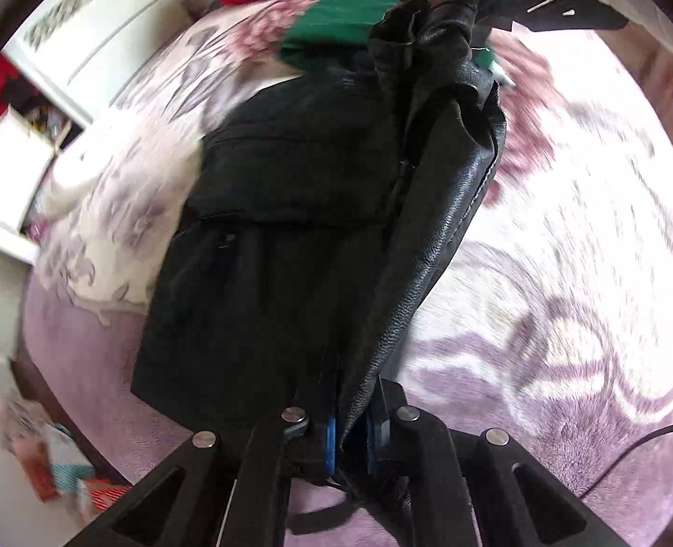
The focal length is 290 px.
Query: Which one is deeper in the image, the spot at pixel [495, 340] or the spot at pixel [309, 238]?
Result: the spot at pixel [309, 238]
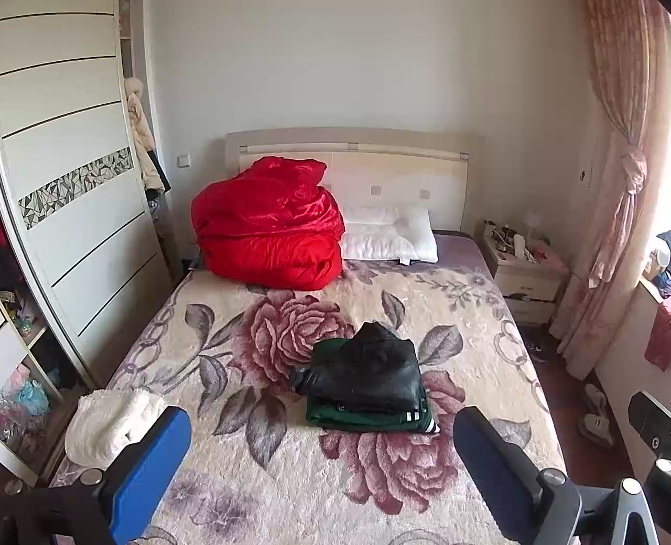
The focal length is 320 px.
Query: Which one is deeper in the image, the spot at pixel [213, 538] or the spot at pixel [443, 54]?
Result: the spot at pixel [443, 54]
